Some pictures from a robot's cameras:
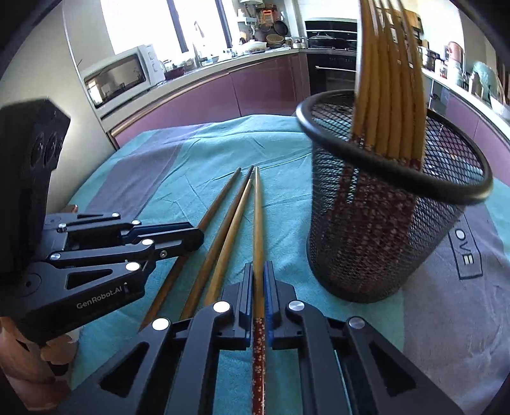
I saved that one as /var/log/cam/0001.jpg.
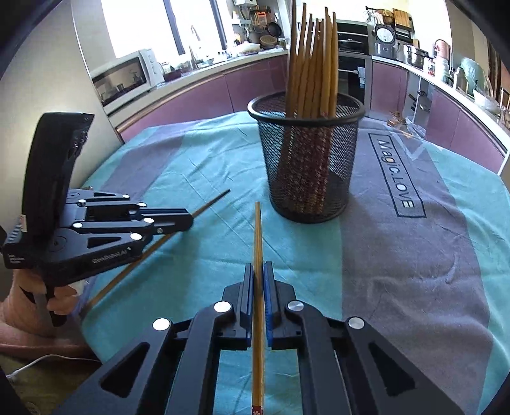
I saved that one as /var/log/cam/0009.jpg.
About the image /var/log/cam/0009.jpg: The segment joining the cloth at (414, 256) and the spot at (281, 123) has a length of 0.152 m.
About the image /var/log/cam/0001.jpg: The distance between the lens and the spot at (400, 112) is 0.067 m.
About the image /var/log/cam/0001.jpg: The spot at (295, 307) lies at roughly 0.076 m from the camera.
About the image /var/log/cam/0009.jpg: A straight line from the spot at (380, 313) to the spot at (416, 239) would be 0.081 m long.
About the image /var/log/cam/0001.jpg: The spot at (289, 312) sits 0.075 m from the camera.
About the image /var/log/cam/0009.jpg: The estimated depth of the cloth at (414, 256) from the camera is 0.126 m.
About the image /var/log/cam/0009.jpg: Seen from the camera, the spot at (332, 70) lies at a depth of 0.122 m.
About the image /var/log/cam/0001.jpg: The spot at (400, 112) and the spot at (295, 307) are 0.107 m apart.
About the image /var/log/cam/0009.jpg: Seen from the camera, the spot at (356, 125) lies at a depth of 0.104 m.
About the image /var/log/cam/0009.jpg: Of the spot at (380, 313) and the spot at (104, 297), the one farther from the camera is the spot at (104, 297).
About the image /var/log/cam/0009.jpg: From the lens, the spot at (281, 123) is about 0.105 m away.
